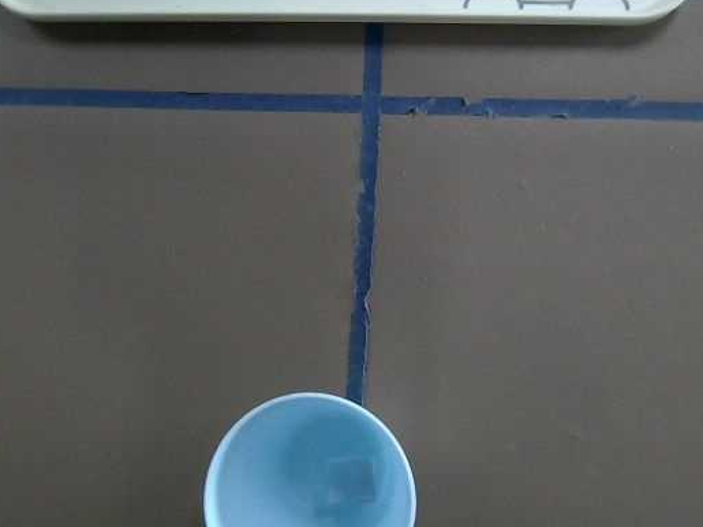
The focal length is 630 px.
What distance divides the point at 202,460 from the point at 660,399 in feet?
0.74

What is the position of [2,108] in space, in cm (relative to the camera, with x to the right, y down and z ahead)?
(-18.9, -8.4, 34.8)

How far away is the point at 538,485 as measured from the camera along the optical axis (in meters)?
0.30

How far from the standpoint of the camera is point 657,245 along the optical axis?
0.31 metres

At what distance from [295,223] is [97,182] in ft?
0.35

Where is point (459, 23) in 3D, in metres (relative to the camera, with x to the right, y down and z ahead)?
(0.057, -0.126, 0.335)

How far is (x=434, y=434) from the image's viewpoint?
30.4 cm

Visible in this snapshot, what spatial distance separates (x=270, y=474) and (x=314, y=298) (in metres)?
0.09

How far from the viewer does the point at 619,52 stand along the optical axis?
0.33 meters

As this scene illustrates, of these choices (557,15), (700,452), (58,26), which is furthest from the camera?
(58,26)

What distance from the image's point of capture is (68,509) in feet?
1.02

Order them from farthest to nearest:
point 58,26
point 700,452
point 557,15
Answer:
point 58,26, point 557,15, point 700,452

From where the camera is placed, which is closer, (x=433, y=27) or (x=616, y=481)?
(x=616, y=481)

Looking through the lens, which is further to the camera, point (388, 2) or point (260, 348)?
point (388, 2)

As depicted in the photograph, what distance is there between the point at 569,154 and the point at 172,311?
0.22 meters

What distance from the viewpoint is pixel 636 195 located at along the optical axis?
1.033 feet

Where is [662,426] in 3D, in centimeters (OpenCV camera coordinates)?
(14.9, 7.8, 29.7)

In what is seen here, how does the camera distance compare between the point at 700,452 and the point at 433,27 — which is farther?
the point at 433,27

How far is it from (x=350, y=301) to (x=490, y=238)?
0.08m

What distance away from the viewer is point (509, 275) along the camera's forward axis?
0.31 meters

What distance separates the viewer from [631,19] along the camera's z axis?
319 millimetres

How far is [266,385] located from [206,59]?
0.18 meters

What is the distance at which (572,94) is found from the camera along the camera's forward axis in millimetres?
325
